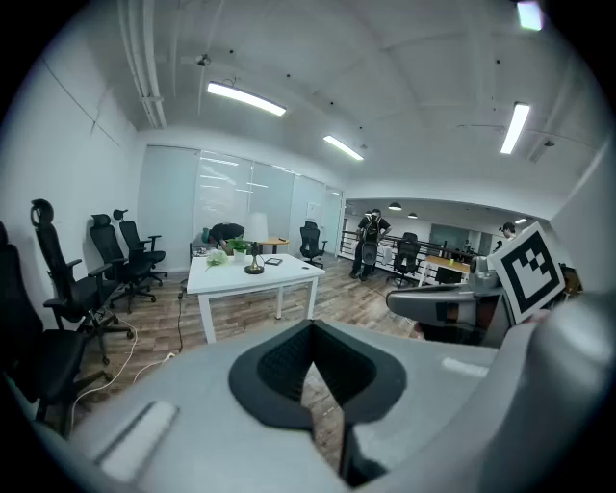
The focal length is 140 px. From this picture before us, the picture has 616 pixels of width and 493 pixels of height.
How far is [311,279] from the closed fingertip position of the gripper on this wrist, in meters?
0.944

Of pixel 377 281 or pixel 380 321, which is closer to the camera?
pixel 380 321

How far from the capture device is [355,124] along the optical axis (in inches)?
104.78

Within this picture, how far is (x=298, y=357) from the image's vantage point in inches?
3.25

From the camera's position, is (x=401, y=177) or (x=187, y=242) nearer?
(x=187, y=242)

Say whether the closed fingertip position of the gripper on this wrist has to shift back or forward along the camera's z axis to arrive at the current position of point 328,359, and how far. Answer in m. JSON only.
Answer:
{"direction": "back", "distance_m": 0.027}

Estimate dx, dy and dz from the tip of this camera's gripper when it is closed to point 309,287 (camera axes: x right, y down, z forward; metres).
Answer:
(-0.006, 0.255, 0.977)

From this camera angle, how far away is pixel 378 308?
1.895 meters

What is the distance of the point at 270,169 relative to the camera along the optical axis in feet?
9.828

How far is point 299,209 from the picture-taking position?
3.652 m

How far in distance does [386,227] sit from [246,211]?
111.32 inches

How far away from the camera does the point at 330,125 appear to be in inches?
107.71

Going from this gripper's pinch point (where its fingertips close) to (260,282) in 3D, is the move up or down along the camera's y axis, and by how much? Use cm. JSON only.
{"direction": "down", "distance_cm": 14.5}

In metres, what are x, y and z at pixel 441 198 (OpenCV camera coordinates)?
(2.943, -1.083, 2.480)

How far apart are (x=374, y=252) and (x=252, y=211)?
2.615 m

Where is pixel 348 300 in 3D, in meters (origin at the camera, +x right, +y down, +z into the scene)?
(0.603, 0.816, 2.087)

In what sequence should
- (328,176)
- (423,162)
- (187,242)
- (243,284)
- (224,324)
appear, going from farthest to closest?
1. (328,176)
2. (423,162)
3. (187,242)
4. (224,324)
5. (243,284)

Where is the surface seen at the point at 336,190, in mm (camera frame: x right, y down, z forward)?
(853, -1797, 4330)

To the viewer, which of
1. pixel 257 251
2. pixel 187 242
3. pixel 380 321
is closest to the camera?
pixel 257 251

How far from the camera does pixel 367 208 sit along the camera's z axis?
475.1cm

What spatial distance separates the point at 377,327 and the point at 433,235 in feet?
12.137

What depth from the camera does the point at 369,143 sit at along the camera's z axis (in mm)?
3272

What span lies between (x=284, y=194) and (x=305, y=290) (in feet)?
7.488

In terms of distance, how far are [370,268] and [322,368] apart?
10.268ft

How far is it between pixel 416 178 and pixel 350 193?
1.954m

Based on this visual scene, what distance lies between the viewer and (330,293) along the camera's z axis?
2.294 meters

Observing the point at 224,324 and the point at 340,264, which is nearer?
the point at 224,324
